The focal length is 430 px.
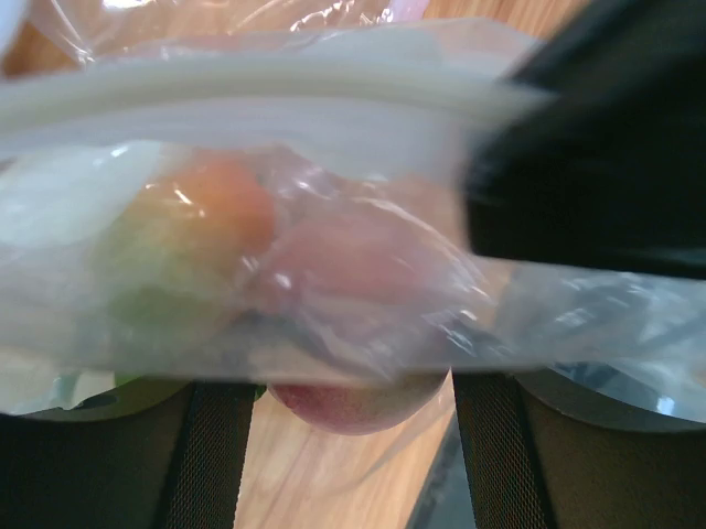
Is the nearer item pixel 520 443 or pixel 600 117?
pixel 600 117

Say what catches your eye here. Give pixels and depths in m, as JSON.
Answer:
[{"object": "peach", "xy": [353, 406], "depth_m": 0.120}]

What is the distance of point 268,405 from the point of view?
0.200 metres

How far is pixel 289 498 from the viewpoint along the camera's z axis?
201mm

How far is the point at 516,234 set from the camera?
1.42 inches

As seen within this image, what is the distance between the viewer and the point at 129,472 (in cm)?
6.1

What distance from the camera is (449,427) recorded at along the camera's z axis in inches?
8.91

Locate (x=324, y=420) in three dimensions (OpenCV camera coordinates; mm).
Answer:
(-10, 44, 124)

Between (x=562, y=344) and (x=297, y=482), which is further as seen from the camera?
(x=562, y=344)

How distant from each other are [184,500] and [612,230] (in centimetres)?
8.5

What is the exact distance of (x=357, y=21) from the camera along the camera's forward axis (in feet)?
0.718

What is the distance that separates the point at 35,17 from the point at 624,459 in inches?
9.71

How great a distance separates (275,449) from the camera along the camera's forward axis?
0.200 m

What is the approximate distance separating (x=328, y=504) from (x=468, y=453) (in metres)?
0.114

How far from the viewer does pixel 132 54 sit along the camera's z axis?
0.189 metres

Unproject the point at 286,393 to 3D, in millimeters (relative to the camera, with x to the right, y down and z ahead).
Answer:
(-23, 38, 131)

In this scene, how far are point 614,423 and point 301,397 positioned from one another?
0.086 meters

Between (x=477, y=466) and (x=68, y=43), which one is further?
(x=68, y=43)
